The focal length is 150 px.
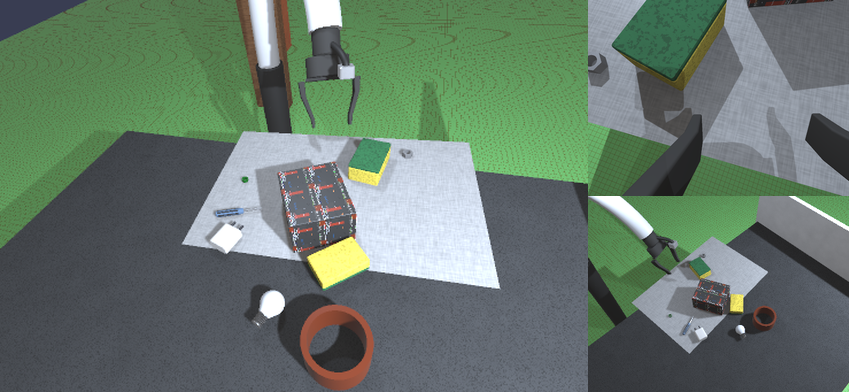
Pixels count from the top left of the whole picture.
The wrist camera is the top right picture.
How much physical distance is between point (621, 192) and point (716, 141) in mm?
857

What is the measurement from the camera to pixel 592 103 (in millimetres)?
155

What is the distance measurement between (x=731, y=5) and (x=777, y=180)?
0.849m

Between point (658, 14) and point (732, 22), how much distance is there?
85 millimetres

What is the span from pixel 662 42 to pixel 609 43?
0.086 metres

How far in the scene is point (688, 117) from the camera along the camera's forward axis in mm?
156

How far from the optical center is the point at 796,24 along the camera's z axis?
184mm

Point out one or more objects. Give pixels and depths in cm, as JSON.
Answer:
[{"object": "nut", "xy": [599, 64], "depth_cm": 15.3}, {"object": "sponge", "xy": [672, 37], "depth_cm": 13.0}]

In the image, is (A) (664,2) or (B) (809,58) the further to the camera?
(B) (809,58)

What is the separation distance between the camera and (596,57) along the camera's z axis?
0.527 feet

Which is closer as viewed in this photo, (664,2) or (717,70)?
(664,2)

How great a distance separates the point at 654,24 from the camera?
0.131 metres

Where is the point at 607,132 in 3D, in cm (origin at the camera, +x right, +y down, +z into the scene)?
(-57.9, 17.7, 79.0)

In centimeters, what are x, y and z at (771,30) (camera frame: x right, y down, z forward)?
(6.3, -8.0, 18.1)

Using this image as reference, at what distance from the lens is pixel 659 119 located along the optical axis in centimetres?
15.5

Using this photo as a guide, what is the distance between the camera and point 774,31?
181mm

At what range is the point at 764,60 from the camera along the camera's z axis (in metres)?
0.172

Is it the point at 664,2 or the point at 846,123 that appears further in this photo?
the point at 846,123
